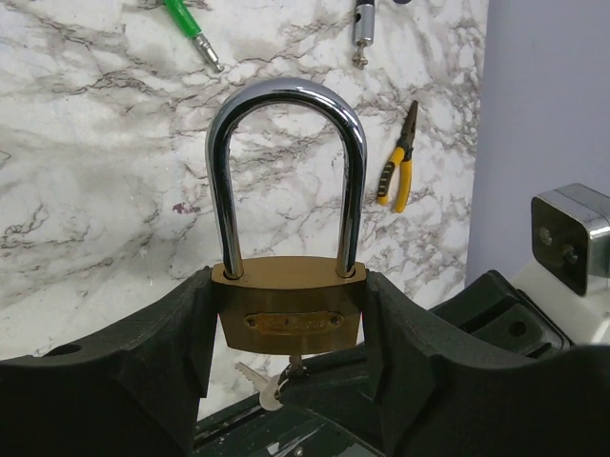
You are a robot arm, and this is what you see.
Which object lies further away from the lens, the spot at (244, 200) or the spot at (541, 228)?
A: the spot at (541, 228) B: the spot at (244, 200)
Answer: B
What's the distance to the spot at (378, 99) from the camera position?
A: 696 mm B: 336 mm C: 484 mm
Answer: C
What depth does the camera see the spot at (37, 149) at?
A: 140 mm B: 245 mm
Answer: B
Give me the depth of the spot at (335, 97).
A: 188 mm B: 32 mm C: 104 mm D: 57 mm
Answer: C
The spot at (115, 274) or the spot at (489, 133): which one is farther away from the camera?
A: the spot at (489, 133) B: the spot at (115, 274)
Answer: A
